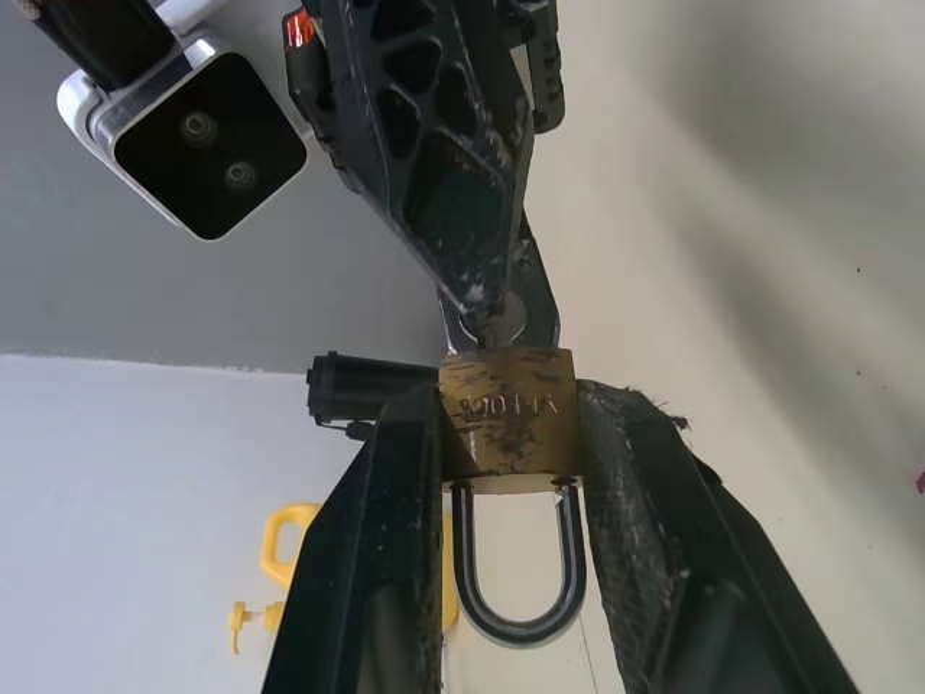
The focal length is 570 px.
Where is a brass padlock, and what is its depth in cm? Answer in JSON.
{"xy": [509, 396], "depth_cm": 9.2}
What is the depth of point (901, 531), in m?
0.147
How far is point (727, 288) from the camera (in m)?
0.222
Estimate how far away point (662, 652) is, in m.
0.062
